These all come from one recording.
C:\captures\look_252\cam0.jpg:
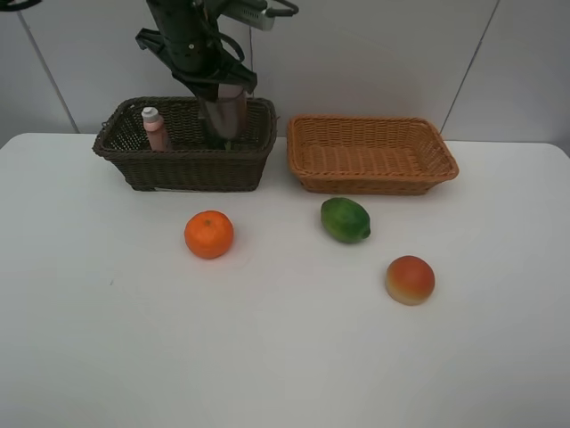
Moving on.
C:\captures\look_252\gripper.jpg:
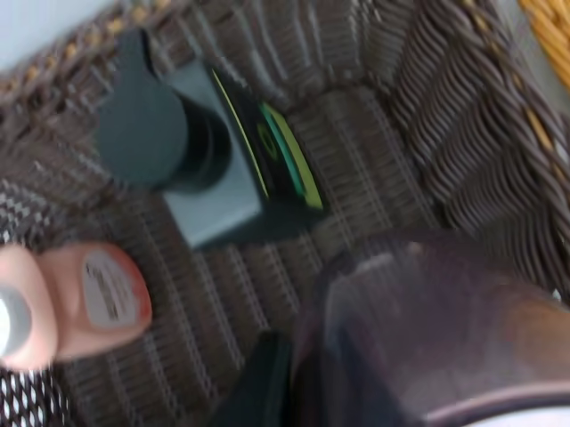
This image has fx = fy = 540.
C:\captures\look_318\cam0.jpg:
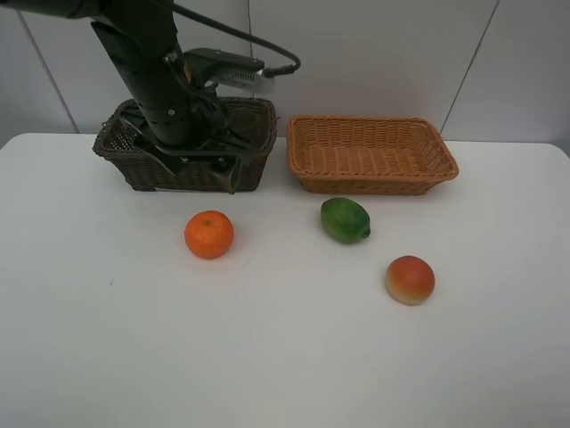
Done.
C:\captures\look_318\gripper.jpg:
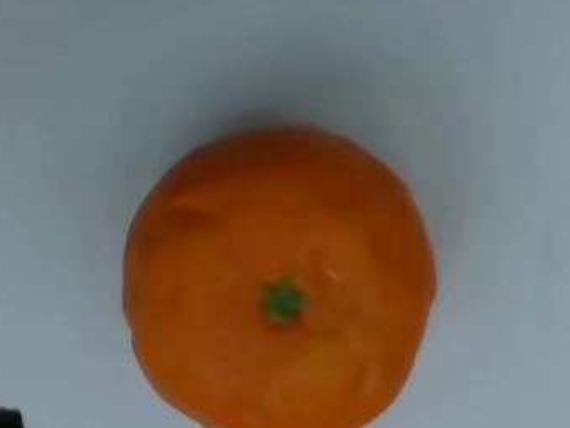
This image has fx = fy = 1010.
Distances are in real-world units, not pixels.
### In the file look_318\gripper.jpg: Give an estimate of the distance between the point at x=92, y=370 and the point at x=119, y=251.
My estimate is 3.3 cm.

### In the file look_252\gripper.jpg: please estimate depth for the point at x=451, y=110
Roughly 22.5 cm from the viewpoint.

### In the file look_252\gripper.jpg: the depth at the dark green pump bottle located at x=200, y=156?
Around 16.9 cm.

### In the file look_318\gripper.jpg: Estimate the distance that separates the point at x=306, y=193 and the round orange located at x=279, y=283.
About 1.9 cm.

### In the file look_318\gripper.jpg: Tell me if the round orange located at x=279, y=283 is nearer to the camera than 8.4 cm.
no

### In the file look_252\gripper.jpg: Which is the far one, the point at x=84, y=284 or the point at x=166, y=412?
The point at x=166, y=412.

